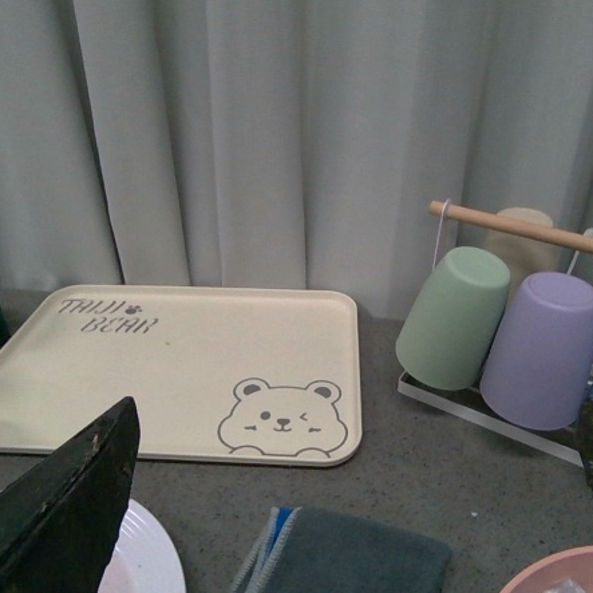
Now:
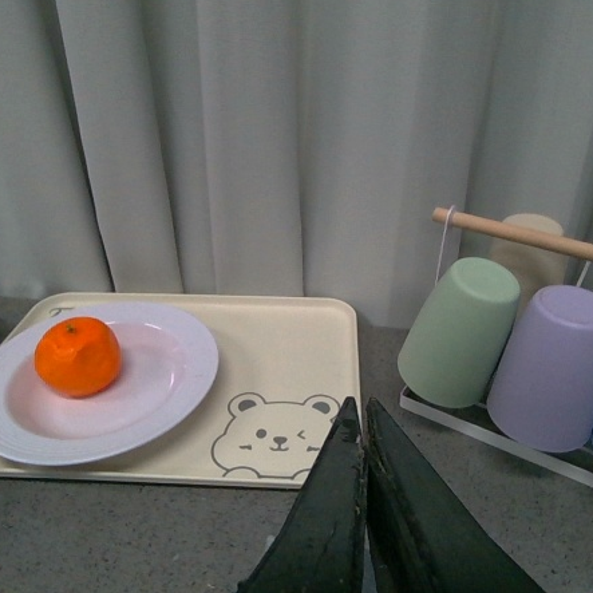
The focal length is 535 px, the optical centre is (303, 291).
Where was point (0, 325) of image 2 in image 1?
[15, 315]
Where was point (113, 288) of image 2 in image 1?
[122, 280]
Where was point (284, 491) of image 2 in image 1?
[287, 468]
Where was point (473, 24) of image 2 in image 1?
[467, 27]
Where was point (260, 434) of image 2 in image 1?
[264, 416]
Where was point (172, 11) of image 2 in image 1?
[182, 15]
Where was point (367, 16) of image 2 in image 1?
[367, 20]
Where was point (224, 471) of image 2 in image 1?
[230, 450]
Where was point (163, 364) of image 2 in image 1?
[172, 352]
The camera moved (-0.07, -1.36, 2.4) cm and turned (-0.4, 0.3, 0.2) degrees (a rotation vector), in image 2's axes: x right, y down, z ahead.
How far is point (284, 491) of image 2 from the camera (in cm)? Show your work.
Same point in image 1: (287, 468)
Lens distortion: small
With the camera's turn undone = (287, 468) rotated by (0.4, -0.3, -0.2) degrees = (285, 464)
Disparity in y = 464 − 491 = -27 px
Pixels from centre = 464 − 291 = 173 px
Depth = (focal length × move down − pixels from centre × move ahead) / disparity = (535 × (-1.36) − 173 × 2.4) / (-27) = (-727.6 − 415.2) / (-27) = -1142.8 / (-27) = 42.3 cm
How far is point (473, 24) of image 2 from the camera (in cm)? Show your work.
Same point in image 1: (467, 27)
Lens distortion: small
With the camera's turn undone = (467, 27) rotated by (0.4, -0.3, -0.2) degrees = (464, 22)
Disparity in x = 464 − 473 = -9 px, too small to triangulate
Estimated depth ≈ 45.7 cm
